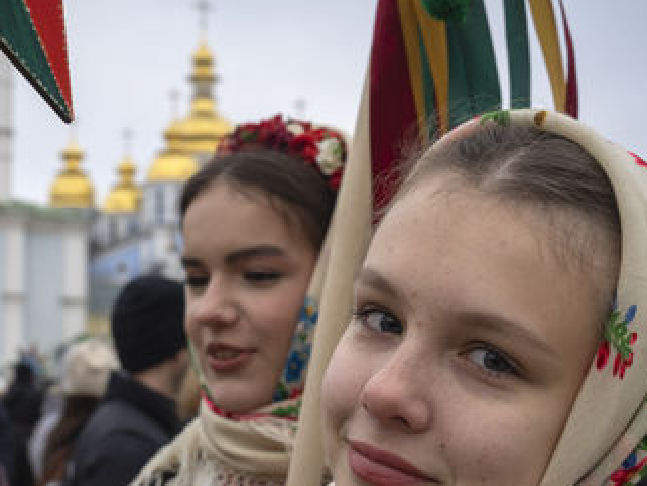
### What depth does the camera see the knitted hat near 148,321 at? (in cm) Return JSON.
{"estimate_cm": 355.6}

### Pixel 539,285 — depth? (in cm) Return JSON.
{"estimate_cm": 151.7}

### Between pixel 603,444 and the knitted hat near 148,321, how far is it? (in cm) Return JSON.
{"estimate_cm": 211.3}

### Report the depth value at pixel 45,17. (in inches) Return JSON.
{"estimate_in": 67.7}

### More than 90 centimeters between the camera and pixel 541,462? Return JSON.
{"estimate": true}

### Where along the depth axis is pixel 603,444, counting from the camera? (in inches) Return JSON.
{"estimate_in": 60.3}

